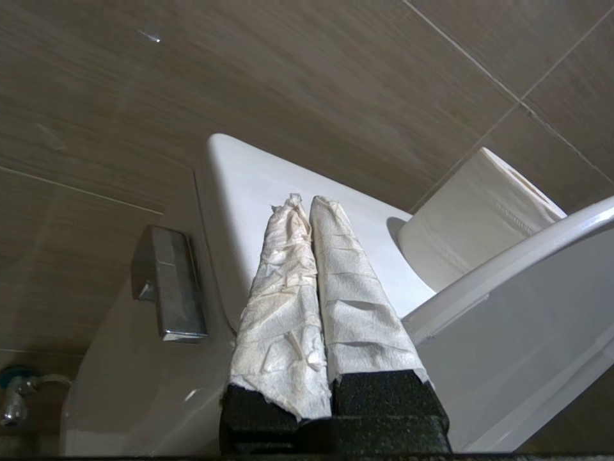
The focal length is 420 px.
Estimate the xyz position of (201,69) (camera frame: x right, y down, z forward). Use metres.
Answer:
(-0.095, -0.144, 0.364)

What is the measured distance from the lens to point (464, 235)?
32.0cm

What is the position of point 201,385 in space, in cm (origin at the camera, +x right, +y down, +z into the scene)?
(-5.9, 8.5, 22.0)

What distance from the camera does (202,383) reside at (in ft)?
0.722

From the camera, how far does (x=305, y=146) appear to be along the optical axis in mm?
462

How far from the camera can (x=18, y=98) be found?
1.062 ft

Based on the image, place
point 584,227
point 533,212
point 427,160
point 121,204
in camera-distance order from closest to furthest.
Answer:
point 584,227 < point 533,212 < point 121,204 < point 427,160

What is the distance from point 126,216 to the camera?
0.441 metres

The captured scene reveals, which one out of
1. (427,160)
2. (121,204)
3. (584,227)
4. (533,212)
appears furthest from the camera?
(427,160)

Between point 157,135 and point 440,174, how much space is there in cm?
36.9

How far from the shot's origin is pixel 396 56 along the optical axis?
1.395ft

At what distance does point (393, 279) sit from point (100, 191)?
0.998ft

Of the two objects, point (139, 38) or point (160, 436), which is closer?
point (160, 436)

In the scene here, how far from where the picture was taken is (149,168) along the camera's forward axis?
1.351ft

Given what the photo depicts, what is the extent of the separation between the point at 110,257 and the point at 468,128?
0.463 m

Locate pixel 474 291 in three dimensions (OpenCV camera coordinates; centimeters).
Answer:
(7.8, 2.9, 20.2)

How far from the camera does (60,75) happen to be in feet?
1.063

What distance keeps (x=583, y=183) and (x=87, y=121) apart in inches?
28.68

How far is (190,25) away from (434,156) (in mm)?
339

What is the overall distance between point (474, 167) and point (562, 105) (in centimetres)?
31.4

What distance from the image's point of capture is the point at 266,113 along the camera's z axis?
41.8 cm

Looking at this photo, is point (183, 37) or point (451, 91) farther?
point (451, 91)

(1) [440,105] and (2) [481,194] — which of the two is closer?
(2) [481,194]
